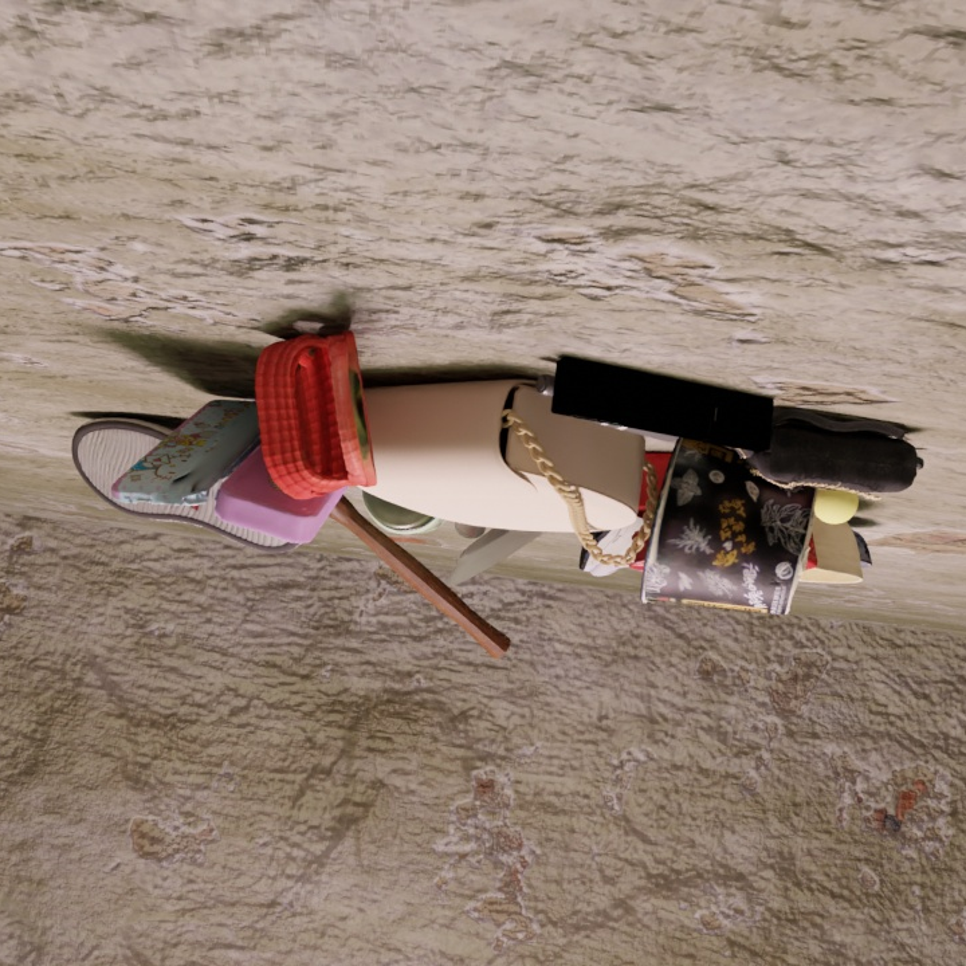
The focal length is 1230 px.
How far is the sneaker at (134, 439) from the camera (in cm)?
123.8
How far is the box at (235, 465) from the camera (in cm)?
93.5
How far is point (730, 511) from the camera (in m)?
1.029
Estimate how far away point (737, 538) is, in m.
0.873
